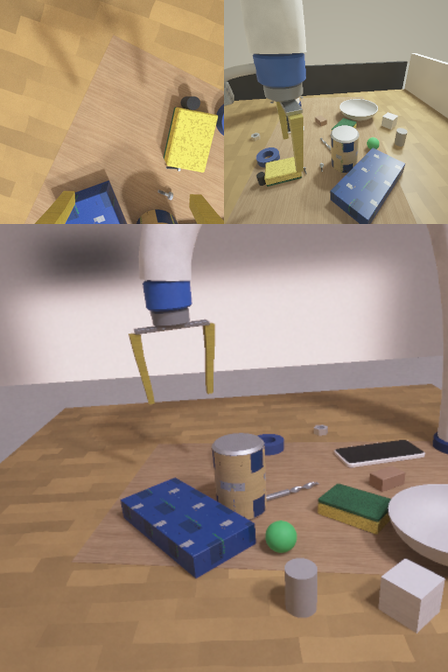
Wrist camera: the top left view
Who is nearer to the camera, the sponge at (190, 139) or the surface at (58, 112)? the sponge at (190, 139)
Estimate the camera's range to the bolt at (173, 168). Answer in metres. ~0.258 metres
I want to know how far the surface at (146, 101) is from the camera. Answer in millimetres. ~259 millimetres
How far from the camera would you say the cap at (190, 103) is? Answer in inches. ~8.8 inches
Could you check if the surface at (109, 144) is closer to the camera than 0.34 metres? yes
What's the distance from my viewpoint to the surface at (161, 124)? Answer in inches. ~10.2 inches
